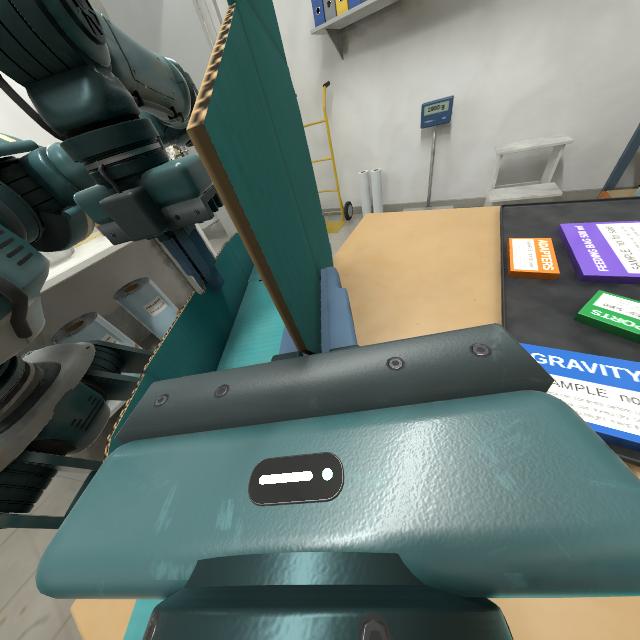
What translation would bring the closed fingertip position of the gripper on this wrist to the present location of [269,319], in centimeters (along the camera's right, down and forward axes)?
(-7.1, 2.4, 16.0)

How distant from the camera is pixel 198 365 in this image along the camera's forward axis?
9.34 inches

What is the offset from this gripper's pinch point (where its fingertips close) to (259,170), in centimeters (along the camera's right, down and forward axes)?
(-1.6, -1.1, -9.6)

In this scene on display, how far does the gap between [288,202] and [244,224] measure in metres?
0.049

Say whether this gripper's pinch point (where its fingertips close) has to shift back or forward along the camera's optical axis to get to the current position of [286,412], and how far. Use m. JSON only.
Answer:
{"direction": "back", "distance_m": 0.095}

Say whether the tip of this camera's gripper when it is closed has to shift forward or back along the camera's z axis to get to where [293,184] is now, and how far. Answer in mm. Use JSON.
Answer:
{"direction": "back", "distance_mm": 47}

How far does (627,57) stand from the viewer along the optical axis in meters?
1.313

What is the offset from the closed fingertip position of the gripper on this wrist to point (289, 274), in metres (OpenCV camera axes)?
(-0.010, 0.012, -0.087)

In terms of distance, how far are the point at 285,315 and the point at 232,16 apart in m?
0.079

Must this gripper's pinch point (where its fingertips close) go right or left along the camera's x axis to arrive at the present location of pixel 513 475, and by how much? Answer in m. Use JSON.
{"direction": "right", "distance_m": 0.030}

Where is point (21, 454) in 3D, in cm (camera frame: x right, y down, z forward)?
(-54.1, 24.4, 40.7)

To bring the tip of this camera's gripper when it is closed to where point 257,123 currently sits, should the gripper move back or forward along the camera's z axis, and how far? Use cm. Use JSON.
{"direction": "back", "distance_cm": 8.9}

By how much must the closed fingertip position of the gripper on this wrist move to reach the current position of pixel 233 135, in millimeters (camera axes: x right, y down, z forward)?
(-17, -10, -108)

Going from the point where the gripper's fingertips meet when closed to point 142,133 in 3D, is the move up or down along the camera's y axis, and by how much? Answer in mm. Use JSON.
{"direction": "up", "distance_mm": 123}

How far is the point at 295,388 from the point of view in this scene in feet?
0.199

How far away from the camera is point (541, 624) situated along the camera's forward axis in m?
0.142

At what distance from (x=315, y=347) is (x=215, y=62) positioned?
2.87 inches

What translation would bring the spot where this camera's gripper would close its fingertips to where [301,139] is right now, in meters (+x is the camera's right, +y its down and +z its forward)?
(-0.018, -0.138, 0.051)

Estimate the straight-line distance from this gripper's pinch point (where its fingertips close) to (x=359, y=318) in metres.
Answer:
0.227

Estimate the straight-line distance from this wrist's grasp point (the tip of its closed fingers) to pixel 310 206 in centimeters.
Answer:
6.0
